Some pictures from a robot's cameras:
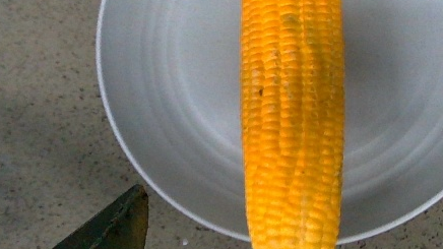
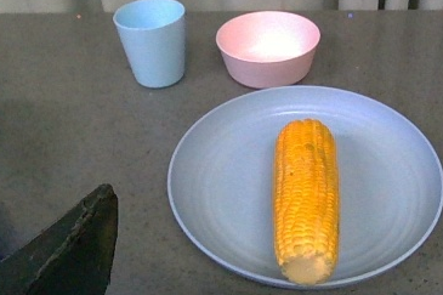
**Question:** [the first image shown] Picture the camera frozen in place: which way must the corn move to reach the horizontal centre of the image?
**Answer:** Left

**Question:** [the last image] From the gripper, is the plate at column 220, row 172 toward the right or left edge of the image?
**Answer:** Left

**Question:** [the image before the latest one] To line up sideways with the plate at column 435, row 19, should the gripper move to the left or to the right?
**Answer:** Right

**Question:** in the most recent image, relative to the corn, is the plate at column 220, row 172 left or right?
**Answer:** Left

